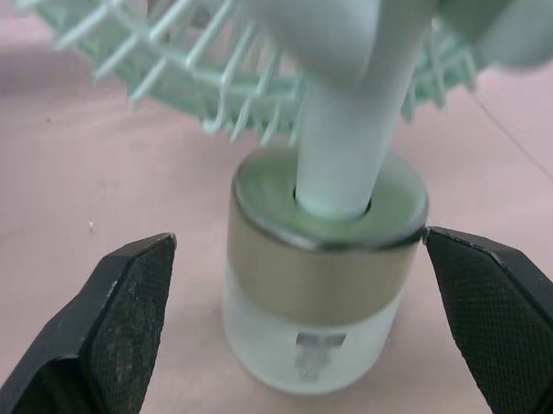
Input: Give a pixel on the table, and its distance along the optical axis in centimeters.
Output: (79, 181), 22.1 centimetres
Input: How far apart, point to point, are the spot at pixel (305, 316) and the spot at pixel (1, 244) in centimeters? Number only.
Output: 18.1
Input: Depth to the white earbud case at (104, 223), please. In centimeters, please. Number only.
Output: Not in view.
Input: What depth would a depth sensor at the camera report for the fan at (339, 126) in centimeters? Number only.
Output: 7.3
